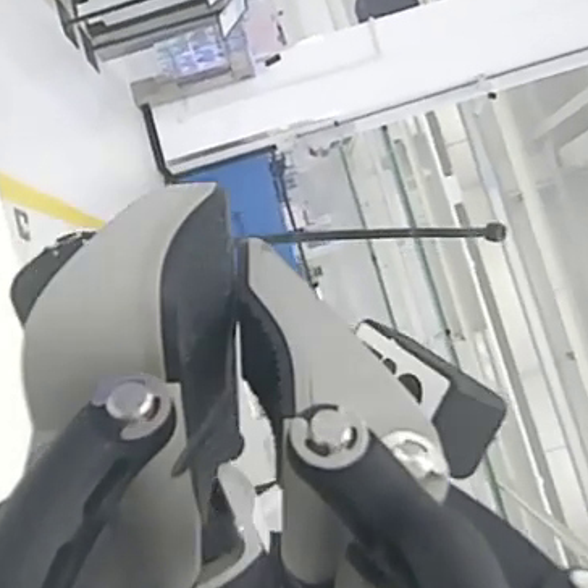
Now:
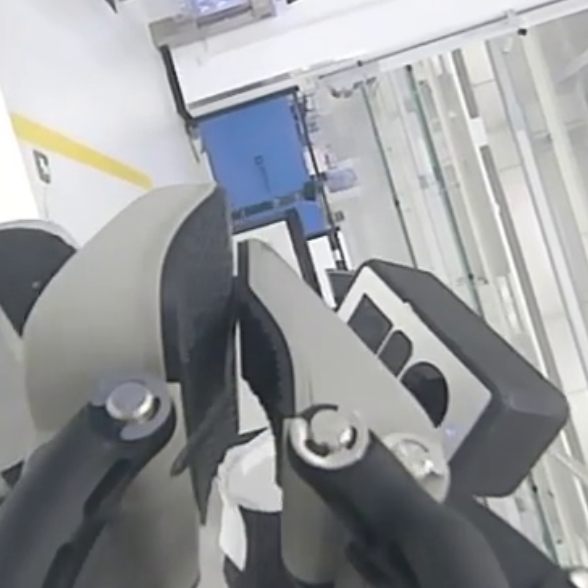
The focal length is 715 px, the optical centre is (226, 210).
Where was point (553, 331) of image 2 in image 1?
[530, 389]
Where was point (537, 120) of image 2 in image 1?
[508, 179]
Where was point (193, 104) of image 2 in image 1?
[173, 161]
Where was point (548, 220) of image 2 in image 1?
[523, 277]
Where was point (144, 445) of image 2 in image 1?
on the gripper
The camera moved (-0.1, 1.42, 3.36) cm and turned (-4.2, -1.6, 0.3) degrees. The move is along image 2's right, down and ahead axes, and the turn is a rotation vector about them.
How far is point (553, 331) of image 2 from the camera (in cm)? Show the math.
Match in image 1: (530, 389)
Lens distortion: small
Without the rotation = (530, 389) rotated by (4.2, 1.6, -0.3) degrees = (550, 334)
Parallax in x = 550 − 553 = -3 px, too small to triangulate
Depth by eye ≈ 442.4 cm
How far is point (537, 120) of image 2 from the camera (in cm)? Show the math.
Match in image 1: (508, 179)
Lens distortion: small
Without the rotation = (508, 179) rotated by (4.2, 1.6, -0.3) degrees = (533, 124)
Parallax in x = 533 − 537 = -4 px, too small to triangulate
Depth by eye ≈ 427.0 cm
